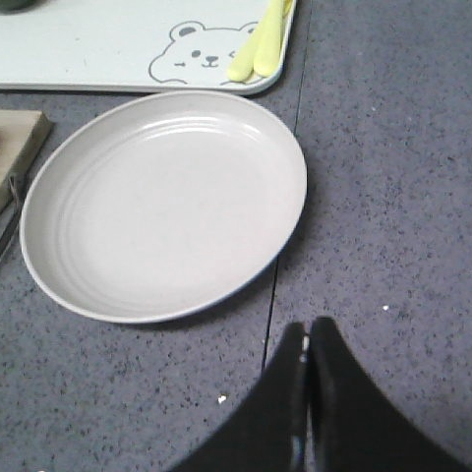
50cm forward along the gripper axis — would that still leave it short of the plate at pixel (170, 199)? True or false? False
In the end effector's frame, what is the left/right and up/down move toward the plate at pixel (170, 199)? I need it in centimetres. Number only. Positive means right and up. [-10.7, -3.9]
